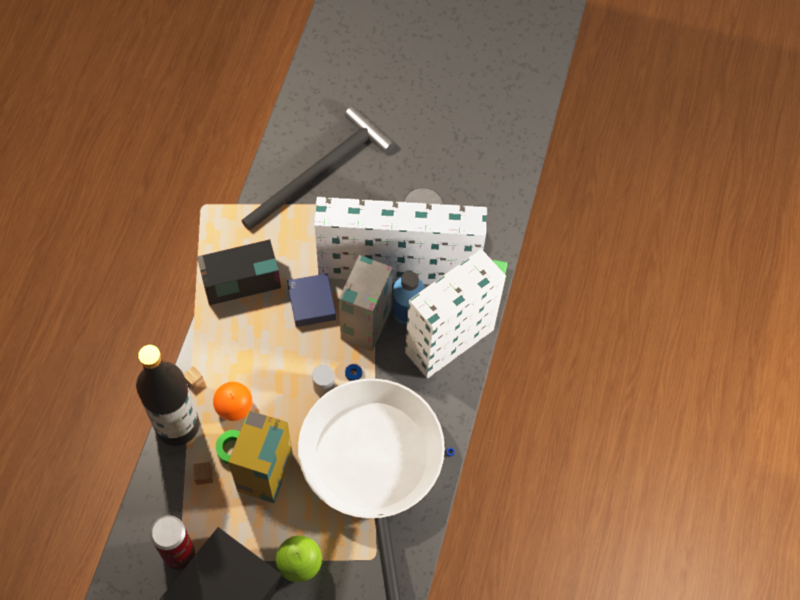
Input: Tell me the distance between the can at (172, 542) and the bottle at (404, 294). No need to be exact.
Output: 0.6 m
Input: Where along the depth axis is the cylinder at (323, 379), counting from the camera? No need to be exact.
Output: 2.1 m
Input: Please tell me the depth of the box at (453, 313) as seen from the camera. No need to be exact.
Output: 2.0 m
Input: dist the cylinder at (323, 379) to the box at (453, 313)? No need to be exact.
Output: 0.3 m
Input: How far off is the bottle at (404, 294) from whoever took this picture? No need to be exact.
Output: 2.1 m
